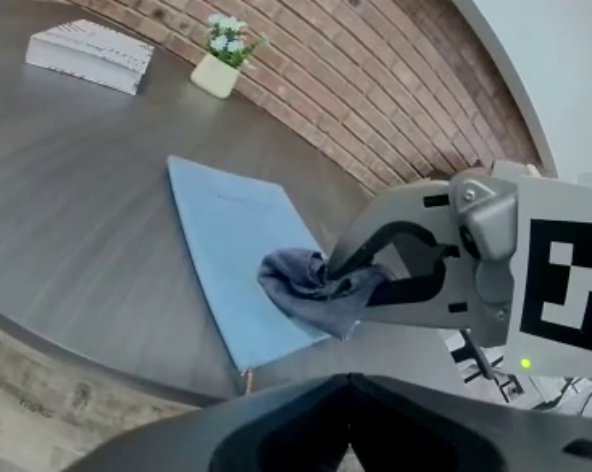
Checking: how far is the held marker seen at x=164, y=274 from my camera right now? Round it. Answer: This photo doesn't show any held marker.
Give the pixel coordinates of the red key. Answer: I don't see a red key.
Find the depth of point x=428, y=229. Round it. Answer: approximately 13cm
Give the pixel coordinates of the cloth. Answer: x=312, y=289
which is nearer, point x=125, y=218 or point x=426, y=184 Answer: point x=426, y=184
